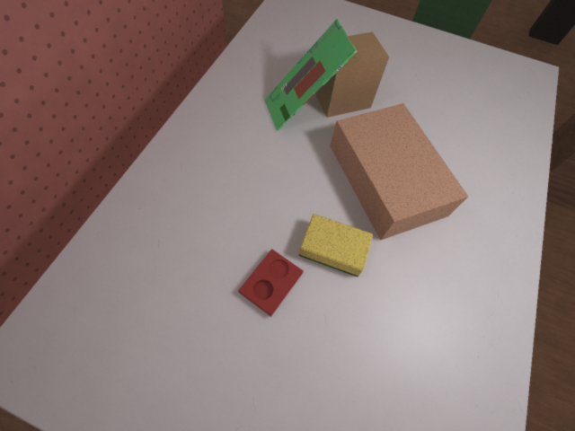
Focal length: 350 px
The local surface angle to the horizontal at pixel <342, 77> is 90°.
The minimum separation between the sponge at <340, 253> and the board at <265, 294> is 0.020m.
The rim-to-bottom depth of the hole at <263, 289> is 0.010m.
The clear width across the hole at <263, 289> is 0.031m.
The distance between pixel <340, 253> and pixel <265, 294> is 0.129m.
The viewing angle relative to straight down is 27°.
